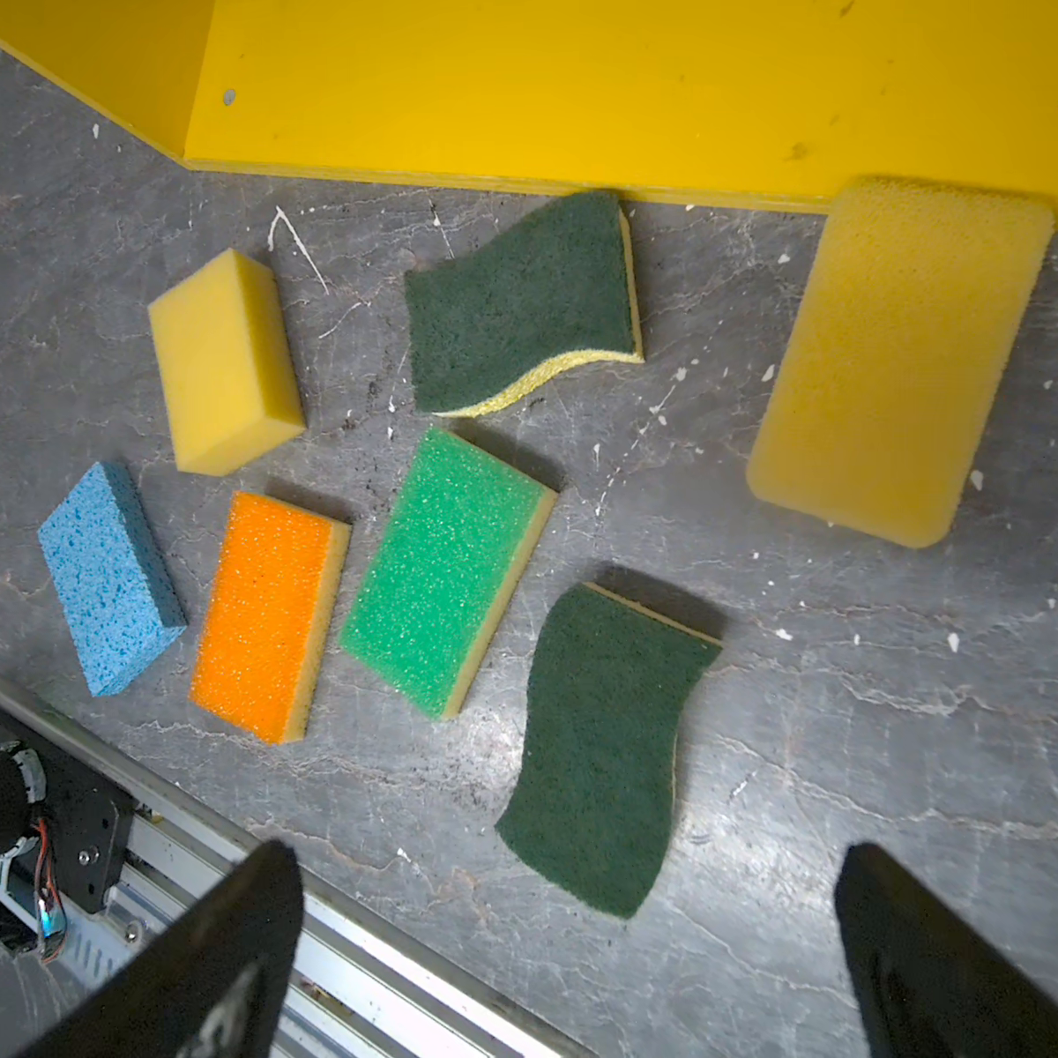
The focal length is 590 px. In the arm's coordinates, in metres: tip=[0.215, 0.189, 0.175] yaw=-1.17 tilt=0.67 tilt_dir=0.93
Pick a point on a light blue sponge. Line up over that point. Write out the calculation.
Light blue sponge: pixel (111, 578)
Going straight down, the gripper lands at: (714, 692)
Offset right in the image ≈ -0.366 m
Offset up in the image ≈ 0.048 m
Image right, in the arm's axes = (cos(yaw), sin(yaw)) = (cos(-1.17), sin(-1.17)) = (0.390, -0.921)
Image up, in the arm's axes = (-sin(yaw), cos(yaw)) = (0.921, 0.390)
Move = offset right × image right + offset up × image up = -0.366 × (0.390, -0.921) + 0.048 × (0.921, 0.390) = (-0.099, 0.356) m
New position = tip + move = (0.215, 0.189) + (-0.099, 0.356) = (0.116, 0.545) m
Distance to move = √((-0.099)² + 0.356²) = 0.370 m
Lined up before the move (within 0.02 m)? 0.370 ≥ 0.02, so no
